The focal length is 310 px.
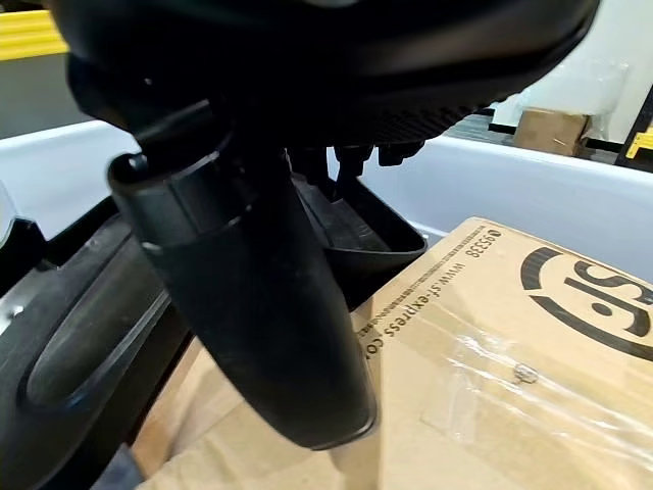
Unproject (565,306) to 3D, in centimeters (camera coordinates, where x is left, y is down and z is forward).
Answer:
(-11.4, 2.5, 14.7)

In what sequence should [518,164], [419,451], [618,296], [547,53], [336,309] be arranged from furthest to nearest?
[518,164] → [618,296] → [419,451] → [336,309] → [547,53]

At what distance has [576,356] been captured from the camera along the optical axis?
12.6cm

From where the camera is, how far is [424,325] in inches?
5.56

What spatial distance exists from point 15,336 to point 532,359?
0.792 feet

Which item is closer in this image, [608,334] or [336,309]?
[336,309]

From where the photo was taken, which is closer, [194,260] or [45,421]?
[194,260]

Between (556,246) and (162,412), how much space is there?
23.0 cm

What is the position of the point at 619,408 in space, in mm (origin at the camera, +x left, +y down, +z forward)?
(-104, 55, 108)

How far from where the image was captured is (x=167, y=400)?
0.466 feet

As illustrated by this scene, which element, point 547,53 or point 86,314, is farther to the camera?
point 86,314

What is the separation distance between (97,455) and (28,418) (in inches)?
1.39

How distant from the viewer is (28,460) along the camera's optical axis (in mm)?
109

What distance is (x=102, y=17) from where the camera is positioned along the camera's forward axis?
0.132ft

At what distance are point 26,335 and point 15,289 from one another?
0.232ft

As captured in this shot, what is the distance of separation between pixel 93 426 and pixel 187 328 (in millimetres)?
52

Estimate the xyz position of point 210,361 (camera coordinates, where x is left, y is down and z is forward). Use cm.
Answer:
(5.8, 5.4, 15.4)

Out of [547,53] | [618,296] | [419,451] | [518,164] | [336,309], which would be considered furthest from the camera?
[518,164]

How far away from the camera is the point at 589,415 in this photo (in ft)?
0.35

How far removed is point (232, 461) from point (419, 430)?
63 millimetres

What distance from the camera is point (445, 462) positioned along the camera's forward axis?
98mm

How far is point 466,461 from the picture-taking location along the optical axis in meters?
0.10

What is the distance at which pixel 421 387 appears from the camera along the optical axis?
118mm
